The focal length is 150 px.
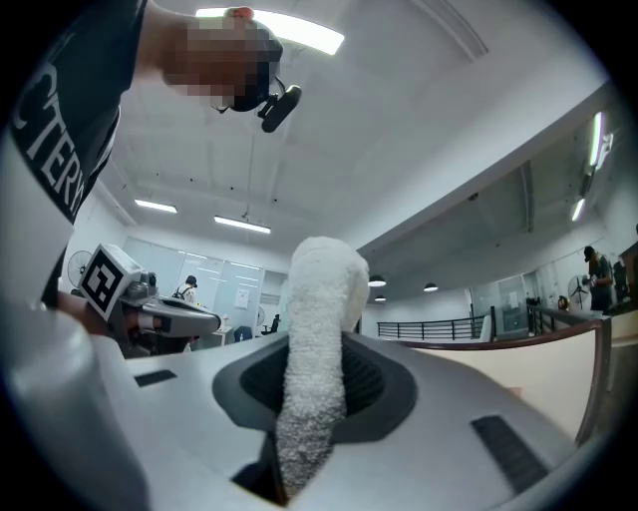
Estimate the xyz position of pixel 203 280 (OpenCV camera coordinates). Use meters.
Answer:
(-3.001, 0.700, 3.327)

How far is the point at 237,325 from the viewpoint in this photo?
3248mm

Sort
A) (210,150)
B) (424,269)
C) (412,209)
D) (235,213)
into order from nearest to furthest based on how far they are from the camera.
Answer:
(412,209) < (210,150) < (235,213) < (424,269)

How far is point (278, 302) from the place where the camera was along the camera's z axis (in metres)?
5.419

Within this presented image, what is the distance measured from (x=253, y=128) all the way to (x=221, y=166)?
120.1 centimetres

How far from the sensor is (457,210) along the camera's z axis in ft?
7.954

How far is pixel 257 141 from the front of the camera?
2119 mm

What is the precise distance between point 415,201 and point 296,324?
1599 millimetres

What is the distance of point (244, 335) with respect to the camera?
9.849 ft

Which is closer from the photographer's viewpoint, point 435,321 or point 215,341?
point 215,341

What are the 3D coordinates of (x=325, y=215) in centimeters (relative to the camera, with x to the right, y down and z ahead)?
(14.7, -92.4, 349.4)

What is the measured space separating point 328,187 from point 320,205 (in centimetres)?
54.3

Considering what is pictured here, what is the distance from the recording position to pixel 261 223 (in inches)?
158.73

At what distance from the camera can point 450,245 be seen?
3397 millimetres

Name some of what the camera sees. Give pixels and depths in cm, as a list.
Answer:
- cloth [317,349]: 8.5 cm

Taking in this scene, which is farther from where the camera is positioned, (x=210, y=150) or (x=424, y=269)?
(x=424, y=269)

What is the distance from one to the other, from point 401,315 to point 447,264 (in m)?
3.414

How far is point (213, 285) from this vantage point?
338.0cm
